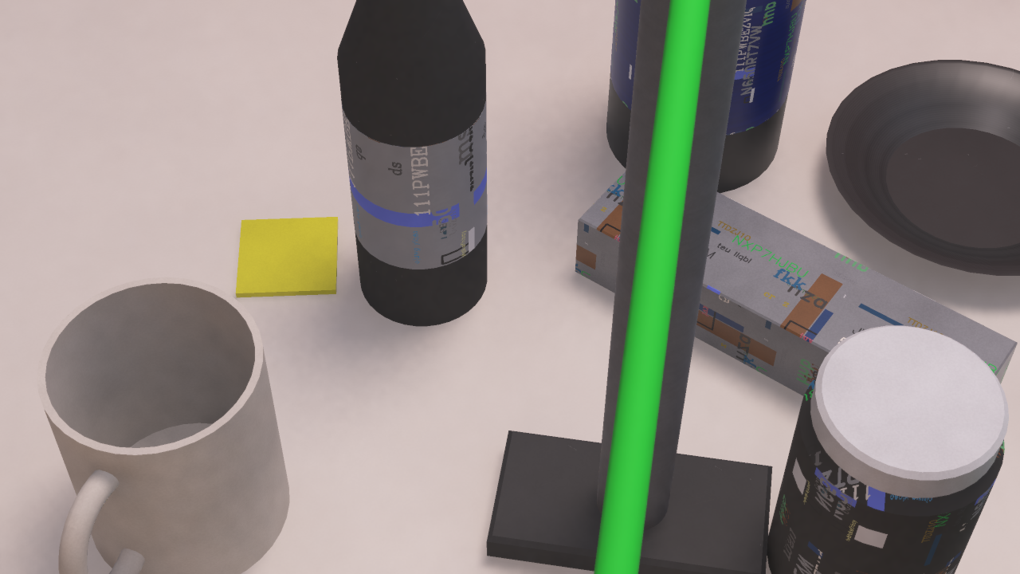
Input: At what distance from the camera does the jar at 889,458 appear?
A: 29.8 cm
B: 53.2 cm
Output: B
Input: The tile at 288,257 closer than 150 cm to the lens?
A: No
B: Yes
Output: B
Input: distance from camera to the point at 501,543?
A: 240.5 cm
B: 62.8 cm
C: 122.9 cm
Output: B
Input: How far into the scene is the point at 698,188, counting from the camera?
A: 70.4 cm
B: 103.2 cm
C: 48.0 cm
Output: C
Input: Depth estimate for the point at 375,266, please.
A: 69.6 cm
B: 141.9 cm
C: 289.2 cm
Output: A
Input: Tell me: the point at 623,551 or the point at 582,383, which is nearer the camera?
A: the point at 623,551
B: the point at 582,383
Output: A
Input: What distance is the point at 424,439 from the camera at?
A: 125.5 cm
B: 36.4 cm
C: 232.8 cm
D: 67.6 cm
Output: D
